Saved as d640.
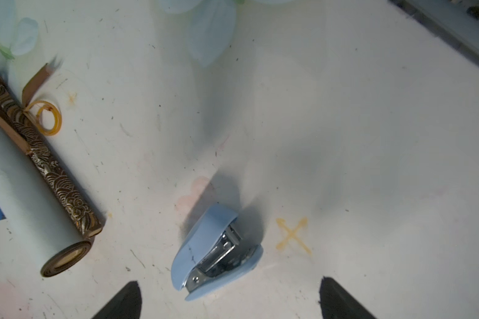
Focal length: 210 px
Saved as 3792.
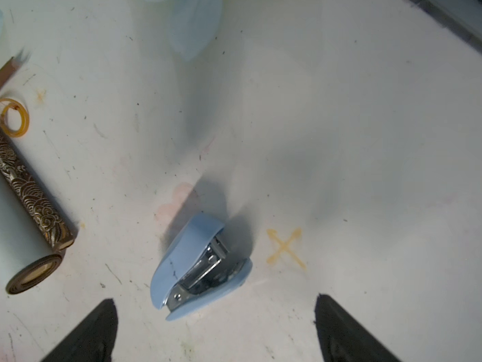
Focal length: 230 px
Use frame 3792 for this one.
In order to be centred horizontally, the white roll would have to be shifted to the right.
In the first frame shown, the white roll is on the left.
